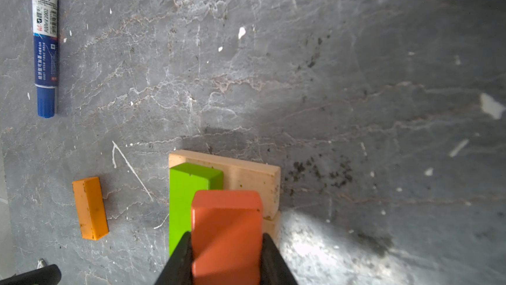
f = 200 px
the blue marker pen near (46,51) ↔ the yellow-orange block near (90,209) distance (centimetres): 16.7
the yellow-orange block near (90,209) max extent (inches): 2.4
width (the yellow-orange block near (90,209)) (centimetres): 2.8
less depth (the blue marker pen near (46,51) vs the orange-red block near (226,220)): orange-red block
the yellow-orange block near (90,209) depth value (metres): 0.196
